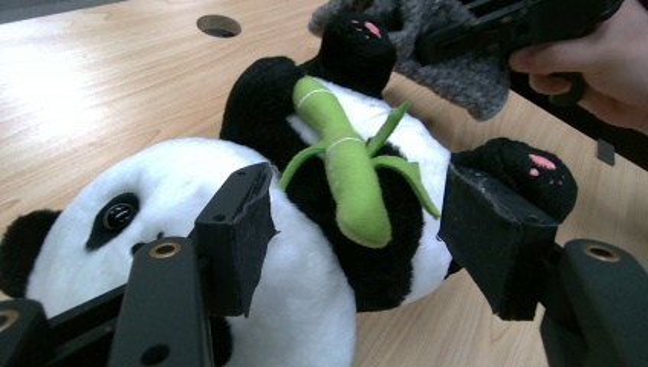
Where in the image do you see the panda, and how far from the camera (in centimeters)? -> [306, 306], 11.9 centimetres
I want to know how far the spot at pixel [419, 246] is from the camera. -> Roughly 14.6 centimetres from the viewpoint.
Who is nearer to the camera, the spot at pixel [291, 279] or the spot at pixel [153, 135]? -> The spot at pixel [291, 279] is nearer.
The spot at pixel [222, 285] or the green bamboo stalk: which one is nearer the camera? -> The spot at pixel [222, 285] sits closer.
